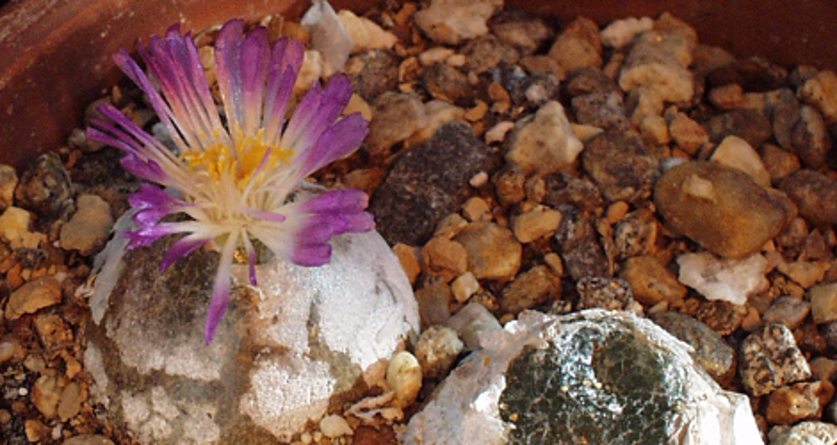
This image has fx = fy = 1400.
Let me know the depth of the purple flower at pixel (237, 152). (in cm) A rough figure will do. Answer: The purple flower at pixel (237, 152) sits about 9cm away.
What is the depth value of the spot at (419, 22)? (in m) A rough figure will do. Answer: Maybe 0.13m.
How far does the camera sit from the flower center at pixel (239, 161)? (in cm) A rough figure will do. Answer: 9cm or so.
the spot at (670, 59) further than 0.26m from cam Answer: no
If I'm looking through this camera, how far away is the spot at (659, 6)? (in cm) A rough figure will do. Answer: Maybe 14cm.
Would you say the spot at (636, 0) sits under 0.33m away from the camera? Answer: yes
